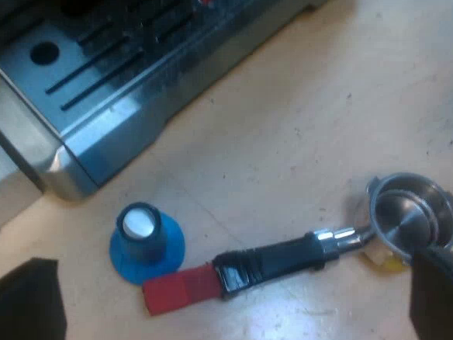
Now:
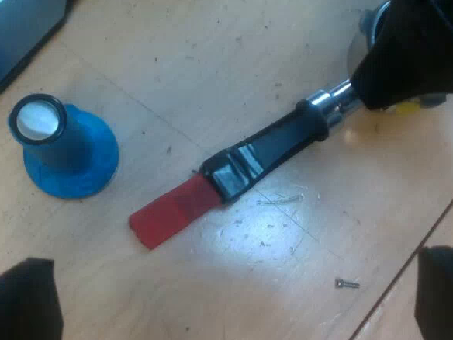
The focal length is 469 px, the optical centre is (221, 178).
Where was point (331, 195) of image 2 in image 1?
[361, 312]
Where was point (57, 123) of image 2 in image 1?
[152, 229]
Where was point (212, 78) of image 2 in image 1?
[267, 197]
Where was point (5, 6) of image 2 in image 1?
[121, 129]
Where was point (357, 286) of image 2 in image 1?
out of view
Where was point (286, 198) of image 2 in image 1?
[320, 310]
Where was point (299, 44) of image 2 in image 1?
[342, 178]
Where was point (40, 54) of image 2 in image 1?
[133, 162]
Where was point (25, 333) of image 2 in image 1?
on the gripper
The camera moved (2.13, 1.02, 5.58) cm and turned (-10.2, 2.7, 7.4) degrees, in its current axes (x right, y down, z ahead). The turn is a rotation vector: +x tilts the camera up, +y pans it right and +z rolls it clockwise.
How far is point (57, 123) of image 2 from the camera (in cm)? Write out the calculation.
In image 1: (152, 229)
Lens distortion: small
Without the rotation = (152, 229) rotated by (10.2, -2.7, -7.4) degrees = (131, 155)
Parallax in x = 131 - 57 = 74 px
Pixels from centre = 131 - 221 = -90 px
Depth = (focal length * move right - pixels from centre * move ahead) / parallax = (469 * 2.13 - (-90) * 5.58) / 74 = (998.97 - (-502.2)) / 74 = 1501.17 / 74 = 20.3 cm
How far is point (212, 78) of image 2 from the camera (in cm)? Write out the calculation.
In image 1: (267, 197)
Lens distortion: small
Without the rotation = (267, 197) rotated by (10.2, -2.7, -7.4) degrees = (242, 109)
Parallax in y = 109 - 78 = 31 px
Pixels from centre = 109 - 178 = -69 px
Depth = (focal length * move down - pixels from centre * move ahead) / parallax = (469 * 1.02 - (-69) * 5.58) / 31 = (478.38 - (-385.02)) / 31 = 863.4 / 31 = 27.9 cm
